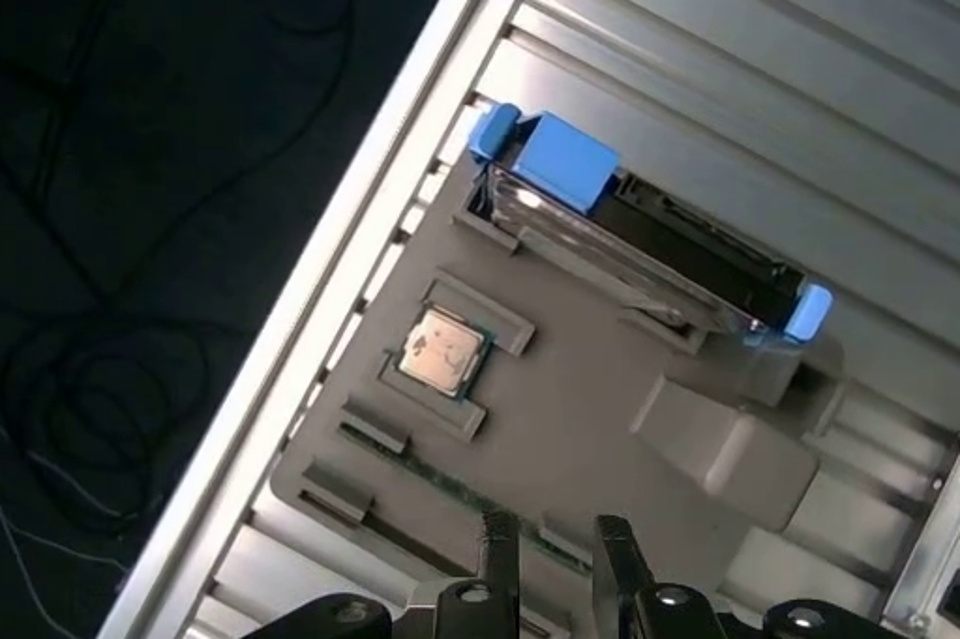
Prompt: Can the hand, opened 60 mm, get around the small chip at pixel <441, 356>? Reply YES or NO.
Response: YES

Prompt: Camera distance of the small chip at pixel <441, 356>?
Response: 35.5 cm

